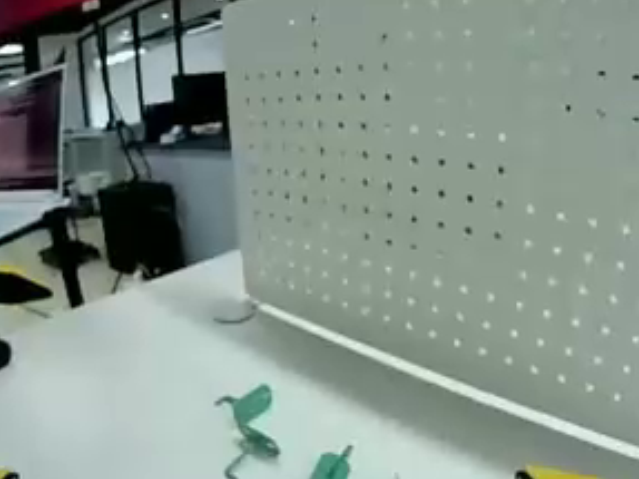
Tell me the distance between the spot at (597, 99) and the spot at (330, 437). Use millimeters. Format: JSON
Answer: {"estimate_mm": 324}
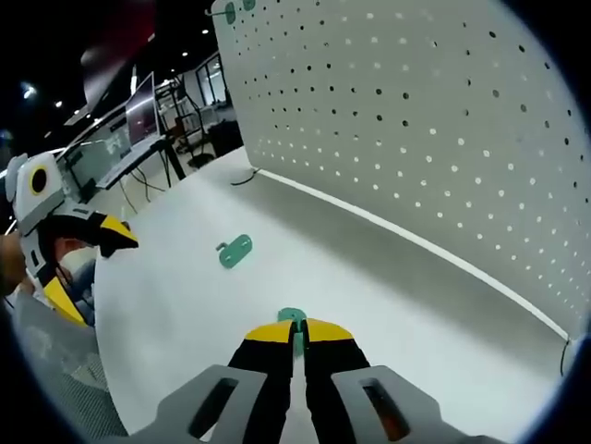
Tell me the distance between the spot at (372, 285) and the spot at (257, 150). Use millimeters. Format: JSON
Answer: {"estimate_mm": 289}
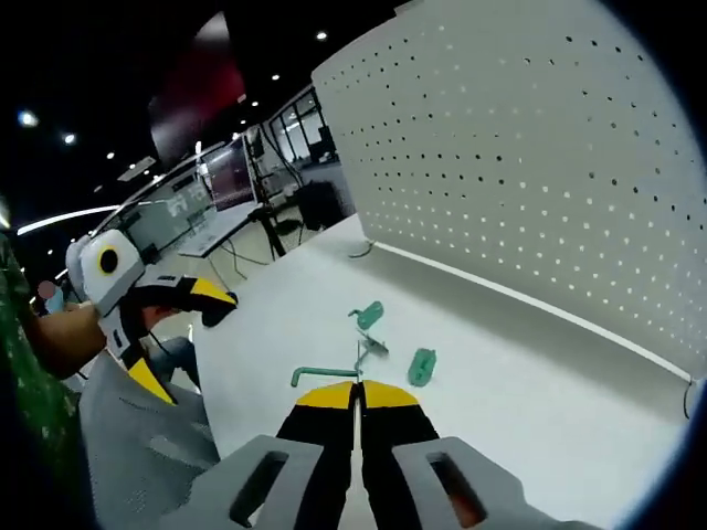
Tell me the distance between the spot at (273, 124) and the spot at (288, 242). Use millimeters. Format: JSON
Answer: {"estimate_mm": 4400}
